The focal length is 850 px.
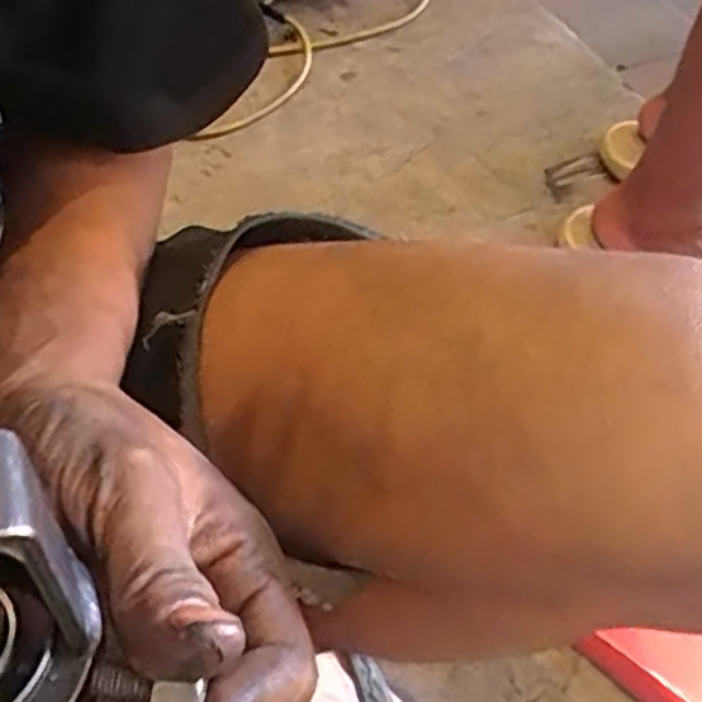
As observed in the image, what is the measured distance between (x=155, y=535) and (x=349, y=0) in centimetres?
106.1

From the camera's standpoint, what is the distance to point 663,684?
57.4 centimetres

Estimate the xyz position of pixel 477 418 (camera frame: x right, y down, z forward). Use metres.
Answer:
(0.034, 0.018, 0.235)

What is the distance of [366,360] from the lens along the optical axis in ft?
0.878

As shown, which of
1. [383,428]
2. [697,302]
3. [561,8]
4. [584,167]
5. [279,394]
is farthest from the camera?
[561,8]

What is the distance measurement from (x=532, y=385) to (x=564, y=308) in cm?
2.4

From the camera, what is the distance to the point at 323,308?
289 millimetres

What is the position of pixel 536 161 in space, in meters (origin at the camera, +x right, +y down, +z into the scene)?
(0.208, -0.213, 0.944)

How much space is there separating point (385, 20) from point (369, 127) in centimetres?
23.6

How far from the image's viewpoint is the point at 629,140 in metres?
0.906

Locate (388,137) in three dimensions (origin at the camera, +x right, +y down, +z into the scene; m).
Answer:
(0.042, -0.242, 0.952)

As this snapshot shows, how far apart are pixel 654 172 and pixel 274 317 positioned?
639 millimetres

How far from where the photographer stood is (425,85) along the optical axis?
1.020m

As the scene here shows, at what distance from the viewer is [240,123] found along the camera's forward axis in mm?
990

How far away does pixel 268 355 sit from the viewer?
295 millimetres

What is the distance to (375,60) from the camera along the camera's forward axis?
1.074 m

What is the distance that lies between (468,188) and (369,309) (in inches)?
26.85

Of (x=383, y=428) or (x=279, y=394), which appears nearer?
(x=383, y=428)

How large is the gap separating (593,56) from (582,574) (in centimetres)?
93.7

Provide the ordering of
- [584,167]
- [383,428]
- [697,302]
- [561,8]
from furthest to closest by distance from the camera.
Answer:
[561,8]
[584,167]
[383,428]
[697,302]

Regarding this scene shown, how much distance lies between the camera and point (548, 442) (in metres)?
0.221

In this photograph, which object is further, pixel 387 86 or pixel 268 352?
pixel 387 86
